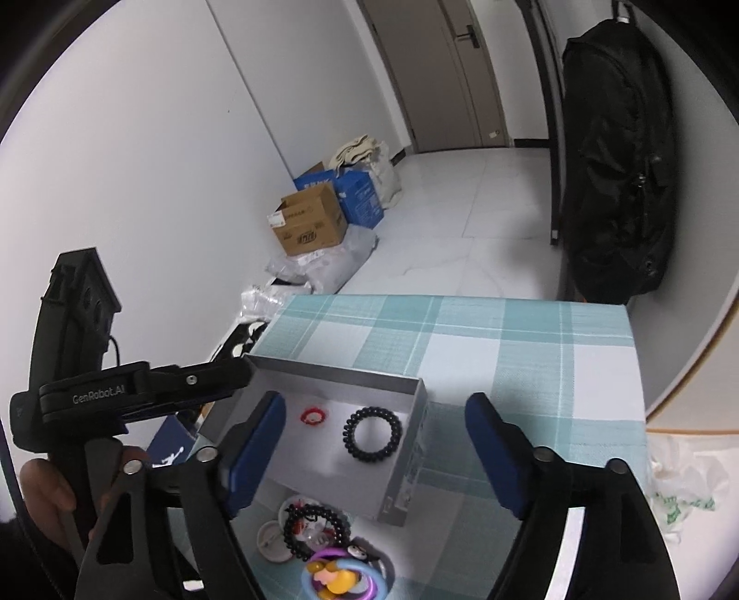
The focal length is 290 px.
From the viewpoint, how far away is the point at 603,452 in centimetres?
14.4

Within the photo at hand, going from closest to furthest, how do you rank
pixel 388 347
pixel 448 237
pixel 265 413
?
pixel 265 413
pixel 388 347
pixel 448 237

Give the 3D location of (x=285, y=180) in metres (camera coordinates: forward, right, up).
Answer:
(1.176, -0.426, 0.654)

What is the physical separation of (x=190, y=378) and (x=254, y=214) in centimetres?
113.5

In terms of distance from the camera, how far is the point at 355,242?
3.780 feet

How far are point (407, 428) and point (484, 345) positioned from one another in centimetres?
13.2

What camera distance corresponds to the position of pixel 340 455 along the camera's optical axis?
0.221 meters

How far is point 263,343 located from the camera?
36.0 centimetres

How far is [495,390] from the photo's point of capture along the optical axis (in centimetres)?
22.0

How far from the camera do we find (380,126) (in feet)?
6.061

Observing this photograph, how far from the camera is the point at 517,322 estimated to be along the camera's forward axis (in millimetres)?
258

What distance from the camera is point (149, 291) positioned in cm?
73.1

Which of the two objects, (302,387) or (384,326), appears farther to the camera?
(384,326)

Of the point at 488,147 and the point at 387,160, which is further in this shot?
the point at 488,147

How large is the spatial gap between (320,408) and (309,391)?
21mm

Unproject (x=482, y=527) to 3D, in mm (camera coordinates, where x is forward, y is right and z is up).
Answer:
(147, 73, -143)

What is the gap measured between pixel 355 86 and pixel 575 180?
1911 mm
